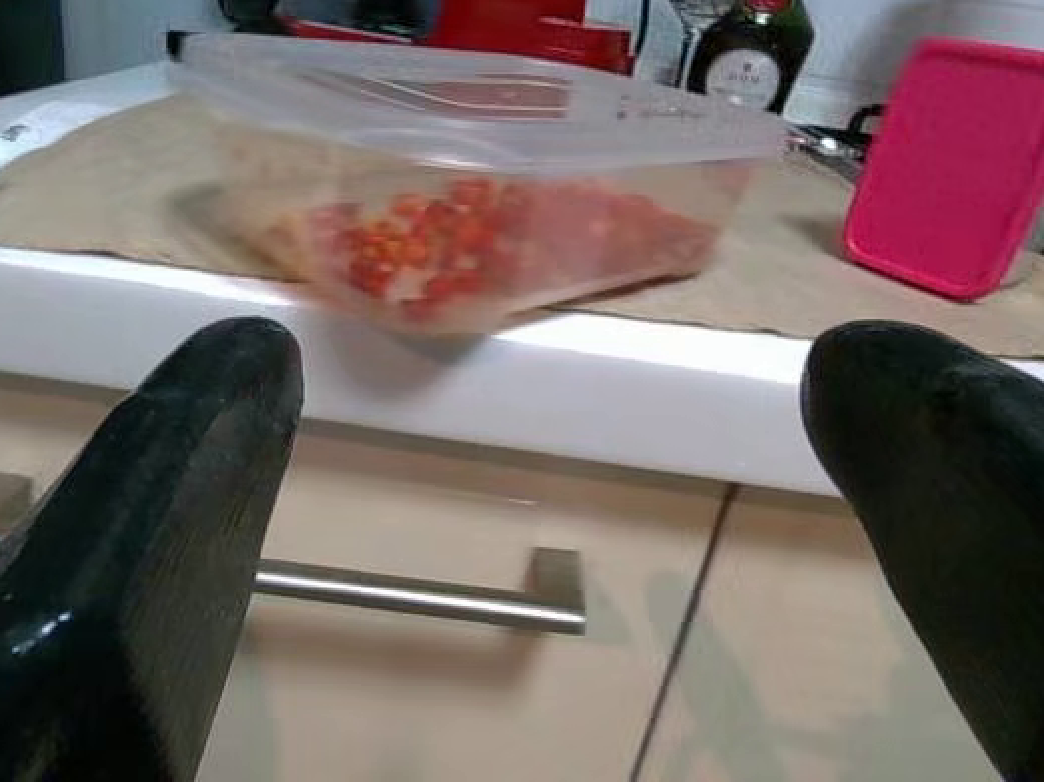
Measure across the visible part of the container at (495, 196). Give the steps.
Real size ≈ 16.9 cm
Edge pixels: (226, 173), (729, 216)
Size in pixels = √((729 - 226)² + (216 - 173)²) = 505 px
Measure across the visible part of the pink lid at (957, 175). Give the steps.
Real size ≈ 9.4 cm
Edge pixels: (914, 281), (1010, 47)
Size in pixels = √((1010 - 914)² + (281 - 47)²) = 253 px
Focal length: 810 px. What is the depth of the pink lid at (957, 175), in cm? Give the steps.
Distance from the camera = focal length · real size / size in pixels = 810 · 9.4 / 253 = 30.1 cm
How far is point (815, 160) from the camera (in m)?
0.588
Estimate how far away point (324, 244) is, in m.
0.215
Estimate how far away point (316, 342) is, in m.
0.230
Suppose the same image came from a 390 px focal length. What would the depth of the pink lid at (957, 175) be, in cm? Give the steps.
Distance from the camera = focal length · real size / size in pixels = 390 · 9.4 / 253 = 14.5 cm
